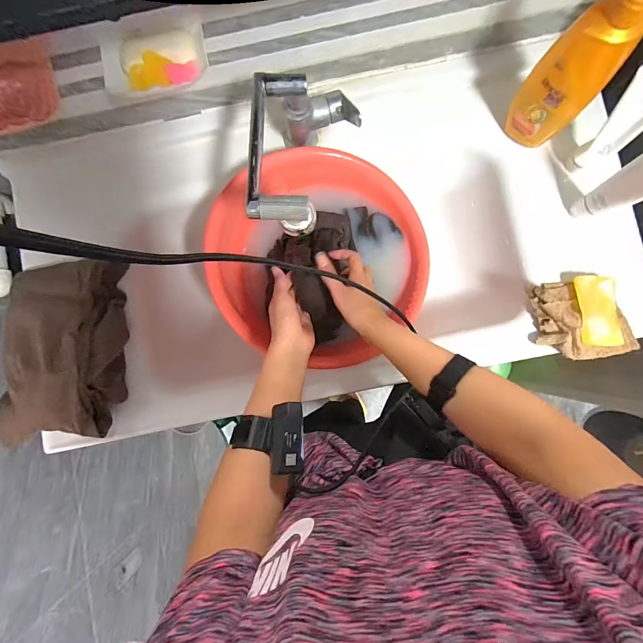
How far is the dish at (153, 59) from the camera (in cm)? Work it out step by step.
Endpoints: (102, 68), (206, 53)
Actual span ~ 12.9 cm
Apparent span = sqrt((206 - 102)**2 + (68 - 53)**2) = 105 px
Focal length ~ 340 px
Distance from the camera = focal length * actual span / apparent span = 340 * 12.9 / 105 = 41.8 cm
